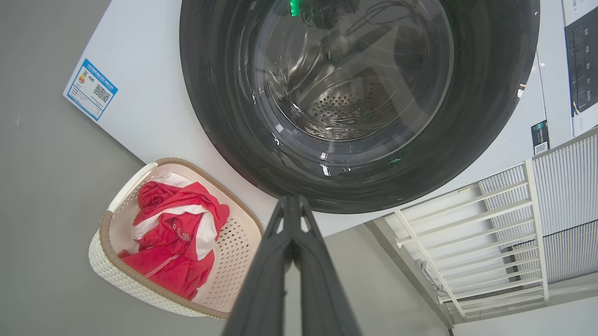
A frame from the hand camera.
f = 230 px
(1) Based on this photo, what's the distance between the small label near (x=92, y=91) and the basket near (x=241, y=232)?
1. 20 centimetres
2. 42 centimetres
Solution: 2
(2) How broad is the small label near (x=92, y=91)?
1. 13 centimetres
2. 8 centimetres
3. 4 centimetres
4. 2 centimetres
Solution: 2
(3) depth of the small label near (x=92, y=91)
1. 11 centimetres
2. 28 centimetres
3. 18 centimetres
4. 43 centimetres
Solution: 4
